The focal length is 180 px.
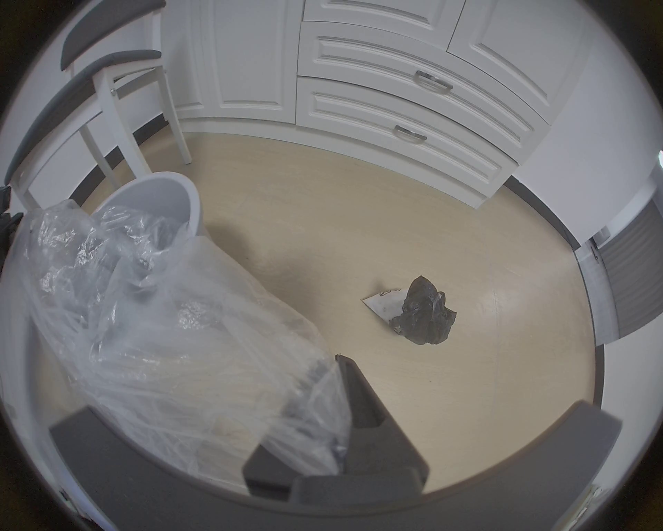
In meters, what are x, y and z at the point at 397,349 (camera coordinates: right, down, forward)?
(0.137, 0.171, 0.335)

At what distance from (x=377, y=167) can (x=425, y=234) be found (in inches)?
12.64

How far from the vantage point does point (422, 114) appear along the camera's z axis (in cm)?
40.0

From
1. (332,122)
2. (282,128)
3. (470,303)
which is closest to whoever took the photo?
(470,303)

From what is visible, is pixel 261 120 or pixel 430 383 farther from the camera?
pixel 261 120

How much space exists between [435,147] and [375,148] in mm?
207

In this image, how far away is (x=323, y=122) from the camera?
52.2 centimetres

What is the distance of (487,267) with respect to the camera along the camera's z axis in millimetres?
477

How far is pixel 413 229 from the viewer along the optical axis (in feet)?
1.61

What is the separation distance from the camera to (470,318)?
38.6cm

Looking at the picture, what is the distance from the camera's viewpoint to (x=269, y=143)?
614 millimetres

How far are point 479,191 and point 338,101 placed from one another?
23.33 inches

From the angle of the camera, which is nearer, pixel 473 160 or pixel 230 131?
pixel 473 160

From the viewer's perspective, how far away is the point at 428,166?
21.59 inches

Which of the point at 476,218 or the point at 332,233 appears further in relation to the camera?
the point at 476,218

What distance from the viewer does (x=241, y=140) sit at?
24.00 inches

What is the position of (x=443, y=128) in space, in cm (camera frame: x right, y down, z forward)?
(34.7, -42.3, 41.0)

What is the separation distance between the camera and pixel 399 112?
0.42 m

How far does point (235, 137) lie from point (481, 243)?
3.535 ft

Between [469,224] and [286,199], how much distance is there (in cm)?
64.6

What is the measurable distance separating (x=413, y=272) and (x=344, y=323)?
21.9 centimetres

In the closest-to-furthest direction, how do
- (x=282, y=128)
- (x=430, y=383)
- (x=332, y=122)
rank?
(x=430, y=383) → (x=332, y=122) → (x=282, y=128)

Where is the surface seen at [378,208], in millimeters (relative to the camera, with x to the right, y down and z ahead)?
(140, -168, 507)
